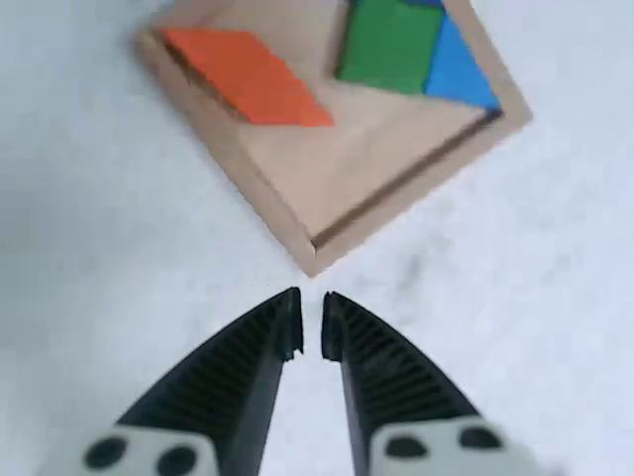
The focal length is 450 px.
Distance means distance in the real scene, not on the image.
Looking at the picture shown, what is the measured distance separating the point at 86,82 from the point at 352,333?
14.3 centimetres

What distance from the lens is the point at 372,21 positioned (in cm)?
17.2

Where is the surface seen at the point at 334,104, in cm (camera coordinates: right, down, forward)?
(0.3, -5.5, 18.4)

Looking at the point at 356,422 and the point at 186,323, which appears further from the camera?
the point at 186,323

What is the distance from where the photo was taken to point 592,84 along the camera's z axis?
0.198m

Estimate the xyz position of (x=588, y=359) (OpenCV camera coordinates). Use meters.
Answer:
(0.132, 0.061, 0.226)

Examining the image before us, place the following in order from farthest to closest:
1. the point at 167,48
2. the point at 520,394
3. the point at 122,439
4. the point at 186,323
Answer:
the point at 520,394 → the point at 186,323 → the point at 167,48 → the point at 122,439

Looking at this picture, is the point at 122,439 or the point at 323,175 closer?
the point at 122,439

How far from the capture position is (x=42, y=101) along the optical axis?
17.1cm

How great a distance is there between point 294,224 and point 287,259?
16mm

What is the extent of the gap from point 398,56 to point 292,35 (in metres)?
0.043

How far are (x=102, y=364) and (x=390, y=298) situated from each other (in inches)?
5.14

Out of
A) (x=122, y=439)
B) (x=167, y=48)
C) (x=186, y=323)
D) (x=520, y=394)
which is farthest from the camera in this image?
(x=520, y=394)

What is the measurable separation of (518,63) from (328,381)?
0.539 feet

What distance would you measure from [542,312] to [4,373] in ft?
0.805

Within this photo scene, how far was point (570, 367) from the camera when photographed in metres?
0.225

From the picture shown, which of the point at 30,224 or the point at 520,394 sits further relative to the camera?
the point at 520,394

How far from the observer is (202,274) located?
0.193 metres

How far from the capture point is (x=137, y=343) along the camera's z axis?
196 millimetres

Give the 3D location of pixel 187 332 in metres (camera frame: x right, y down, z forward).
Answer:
(-0.062, 0.042, 0.198)

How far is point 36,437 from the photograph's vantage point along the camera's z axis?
199mm

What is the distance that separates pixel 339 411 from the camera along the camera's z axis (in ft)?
0.700

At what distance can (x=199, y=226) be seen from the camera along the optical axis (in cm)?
18.8
